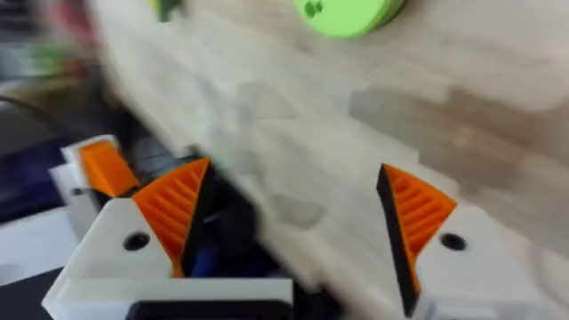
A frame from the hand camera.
please estimate depth for pixel column 46, row 220
No need to be exact.
309 millimetres
please estimate depth for pixel column 140, row 41
No need to be exact.
579 millimetres
please estimate depth for pixel column 282, row 155
No need to be exact.
359 millimetres
please estimate depth for pixel column 49, row 246
No need to be exact.
310 millimetres
please estimate depth for pixel column 495, row 66
No need to be exact.
167 millimetres
please estimate depth for pixel column 247, row 228
No need to be exact.
471 millimetres
Give the depth of pixel column 489, row 247 relative to the camera. No need to be exact.
94 millimetres
